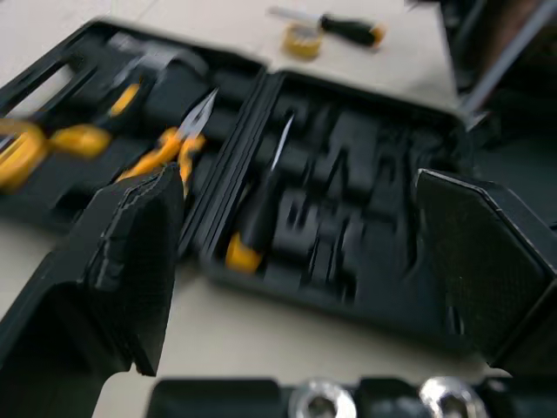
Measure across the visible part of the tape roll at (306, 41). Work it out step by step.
Actual size ~ 4.7 cm
Endpoints: (284, 36), (320, 45)
Apparent size = sqrt((320 - 284)**2 + (45 - 36)**2) = 37 px
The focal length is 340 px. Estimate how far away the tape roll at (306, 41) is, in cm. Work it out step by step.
Distance = focal length * actual size / apparent size = 340 * 4.7 / 37 = 43.2 cm
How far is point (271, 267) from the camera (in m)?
0.222
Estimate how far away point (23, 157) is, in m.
0.239
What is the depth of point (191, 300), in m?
0.213
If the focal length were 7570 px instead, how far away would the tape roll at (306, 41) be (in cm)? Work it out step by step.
Distance = focal length * actual size / apparent size = 7570 * 4.7 / 37 = 961.6 cm
